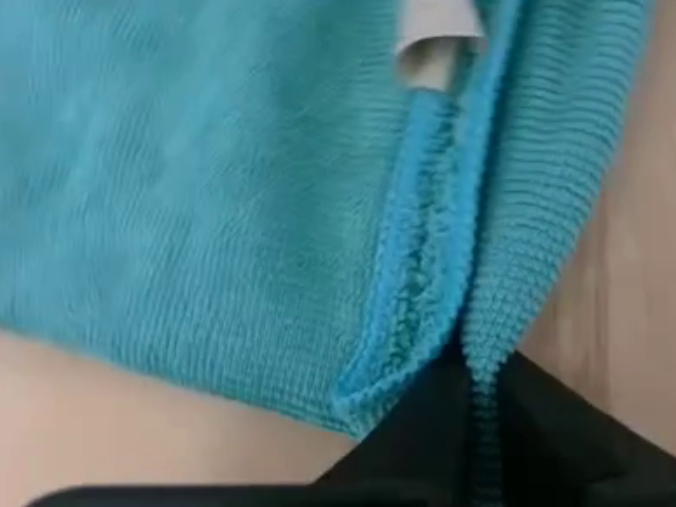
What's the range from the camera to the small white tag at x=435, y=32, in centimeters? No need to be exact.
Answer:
11
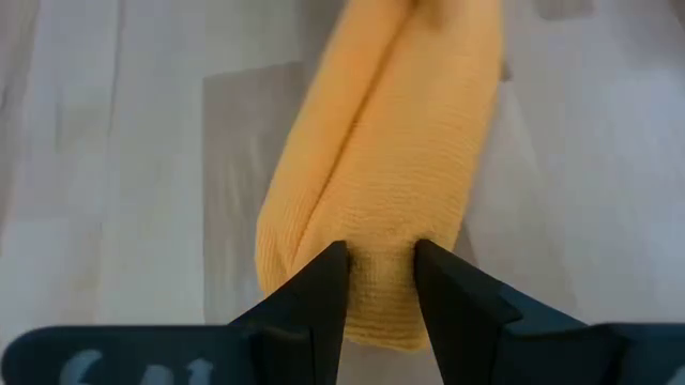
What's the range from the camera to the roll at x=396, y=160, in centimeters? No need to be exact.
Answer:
12
